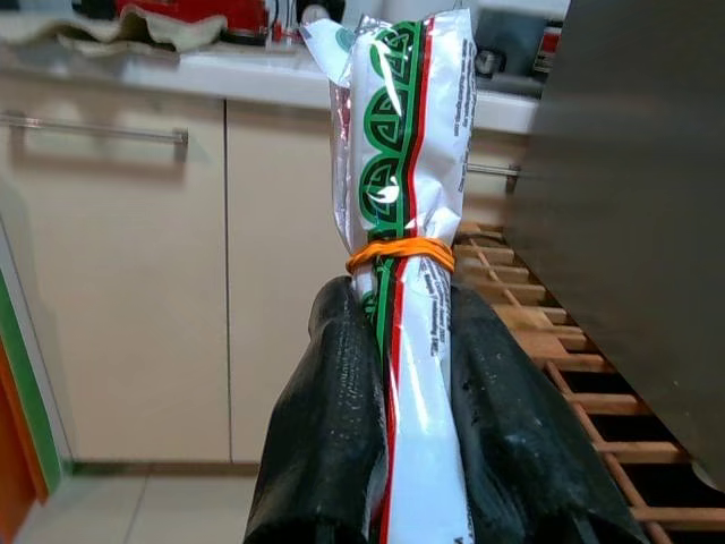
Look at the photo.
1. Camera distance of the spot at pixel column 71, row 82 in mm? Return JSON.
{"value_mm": 525}
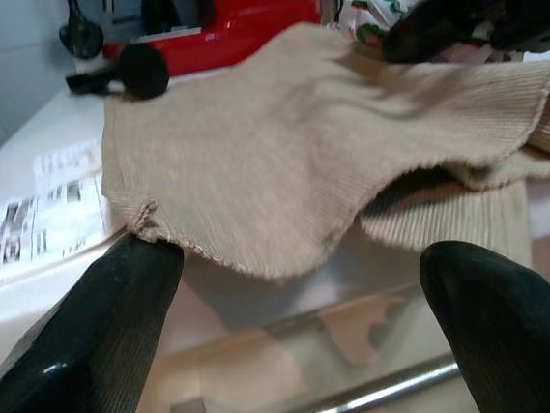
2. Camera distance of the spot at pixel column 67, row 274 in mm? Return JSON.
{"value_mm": 130}
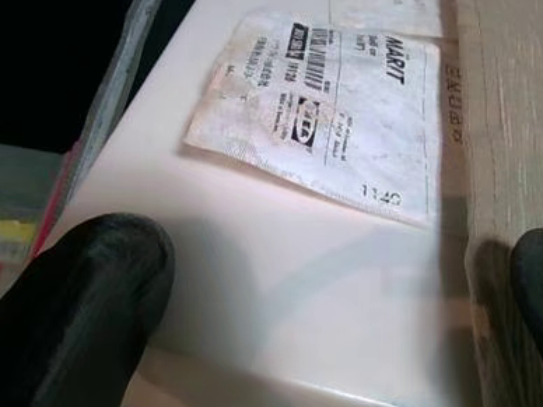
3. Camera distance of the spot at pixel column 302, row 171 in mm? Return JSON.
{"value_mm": 121}
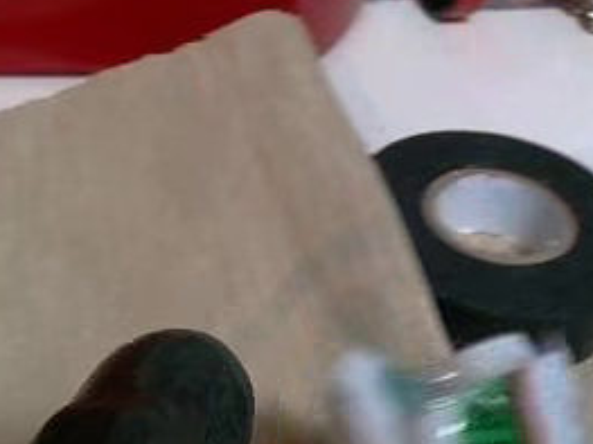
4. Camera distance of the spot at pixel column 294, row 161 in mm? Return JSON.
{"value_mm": 224}
